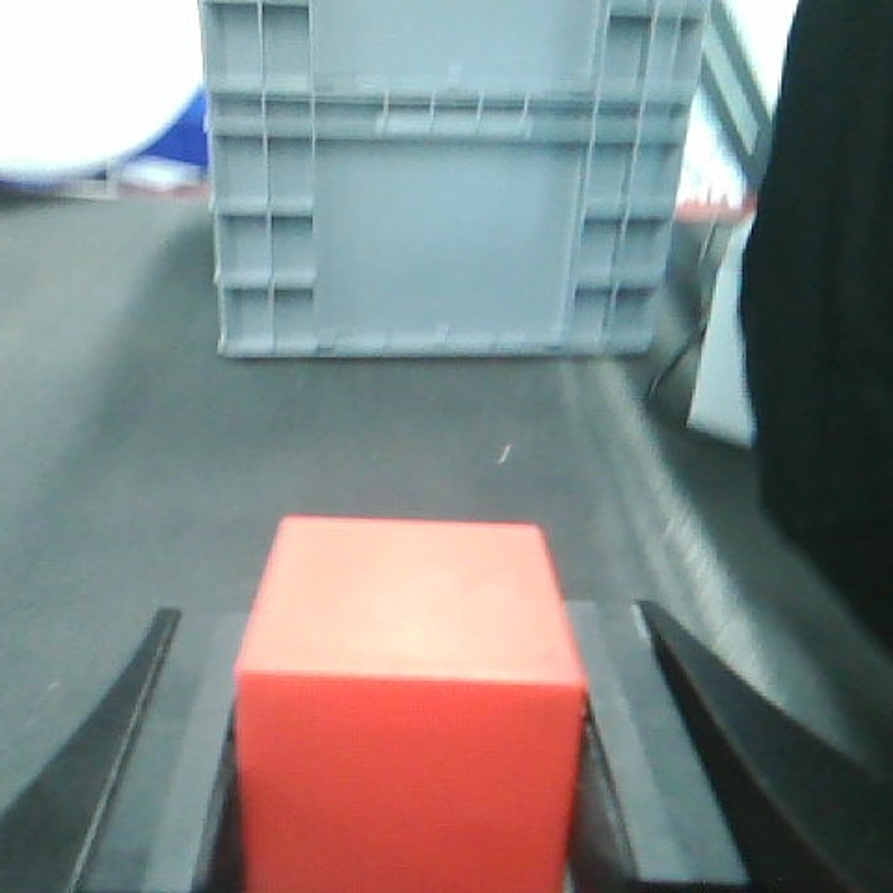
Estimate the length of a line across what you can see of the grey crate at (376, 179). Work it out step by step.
True size ≈ 38.6 cm
Edges: (211, 179), (678, 179)
Size in the image = 678 - 211 = 467 px
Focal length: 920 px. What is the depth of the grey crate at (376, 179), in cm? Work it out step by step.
Distance from the camera = focal length * true size / size in the image = 920 * 38.6 / 467 = 76.0 cm
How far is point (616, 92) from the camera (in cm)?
75.4
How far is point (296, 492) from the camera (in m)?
0.63
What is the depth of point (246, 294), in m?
0.81
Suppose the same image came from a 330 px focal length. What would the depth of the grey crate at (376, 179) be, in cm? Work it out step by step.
Distance from the camera = focal length * true size / size in the image = 330 * 38.6 / 467 = 27.3 cm
